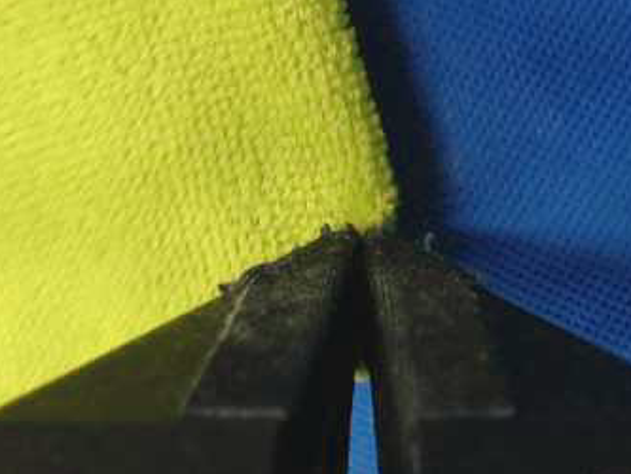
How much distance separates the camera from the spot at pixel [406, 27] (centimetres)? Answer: 16.1 centimetres.
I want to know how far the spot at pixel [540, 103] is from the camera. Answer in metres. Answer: 0.159 metres.
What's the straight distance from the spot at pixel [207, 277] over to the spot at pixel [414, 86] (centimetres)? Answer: 3.7 centimetres.
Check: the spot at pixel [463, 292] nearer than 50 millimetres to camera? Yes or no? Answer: No.
